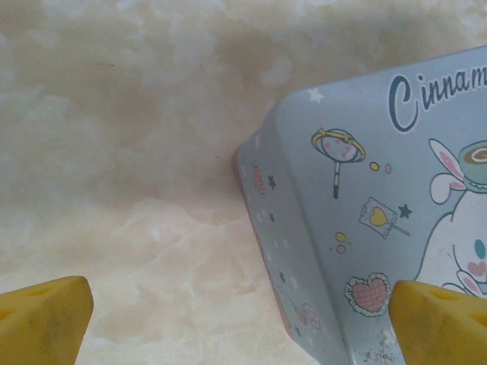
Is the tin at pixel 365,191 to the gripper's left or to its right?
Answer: From what I can see, right.
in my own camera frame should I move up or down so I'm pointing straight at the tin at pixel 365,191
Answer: Shift up.
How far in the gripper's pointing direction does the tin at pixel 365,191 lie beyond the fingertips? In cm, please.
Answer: Estimated 3.0 cm.
